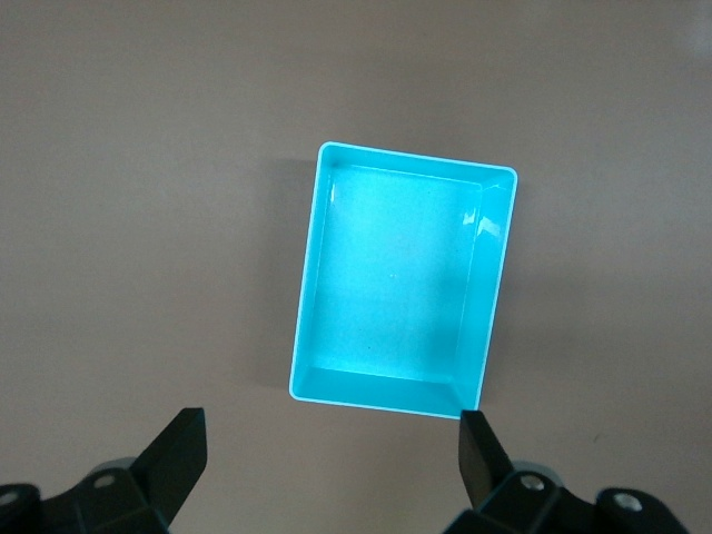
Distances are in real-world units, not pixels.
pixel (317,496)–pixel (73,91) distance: 27.1 inches
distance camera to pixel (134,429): 25.5 inches
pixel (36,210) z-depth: 24.0 inches
